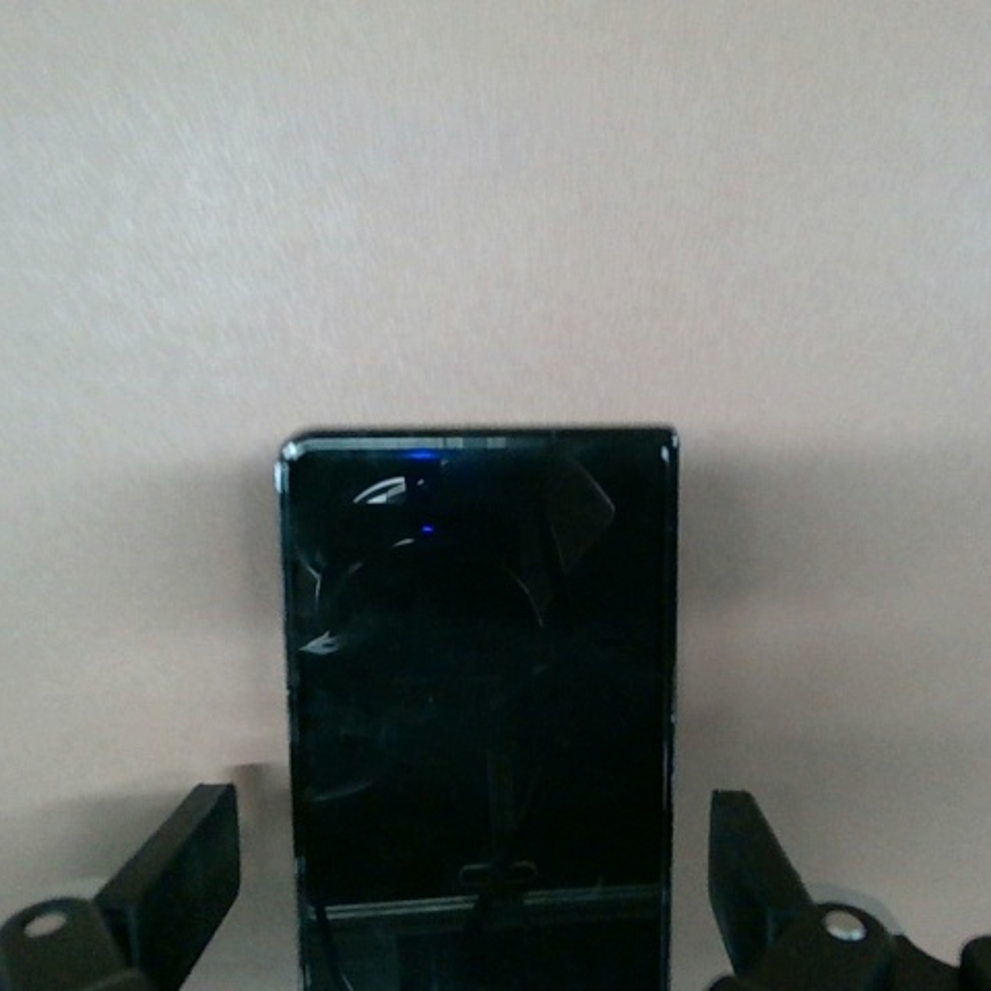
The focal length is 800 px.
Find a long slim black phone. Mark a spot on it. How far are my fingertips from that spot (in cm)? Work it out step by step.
Where the fingertips would meet: pixel (476, 807), depth ≈ 16.4 cm
Long slim black phone: pixel (480, 702), depth ≈ 13.8 cm
Forward = object depth - fingertip depth = 13.8 - 16.4 = -2.6 cm
Right of the fingertips ≈ 0.2 cm
Down from the fingertips ≈ -2.8 cm
Distance = √(forward² + right² + down²) = √((-2.6)² + 0.2² + (-2.8)²) = 3.8 cm
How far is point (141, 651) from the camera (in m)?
0.147
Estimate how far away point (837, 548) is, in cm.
16.0
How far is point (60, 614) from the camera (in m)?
0.145
